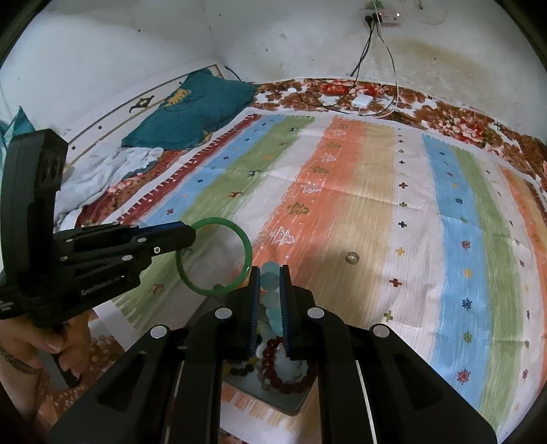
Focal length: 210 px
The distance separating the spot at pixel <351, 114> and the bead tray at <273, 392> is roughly thirty-three inches.
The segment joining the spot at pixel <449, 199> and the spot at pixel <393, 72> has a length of thirty inches.
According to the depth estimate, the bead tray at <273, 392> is seven inches from the camera.
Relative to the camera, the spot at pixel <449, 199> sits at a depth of thirteen inches.
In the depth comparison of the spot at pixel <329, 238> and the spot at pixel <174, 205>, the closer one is the spot at pixel <329, 238>.
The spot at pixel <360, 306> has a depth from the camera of ten inches.
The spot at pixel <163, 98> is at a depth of thirty-one inches.
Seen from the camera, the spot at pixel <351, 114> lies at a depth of twenty-six inches.
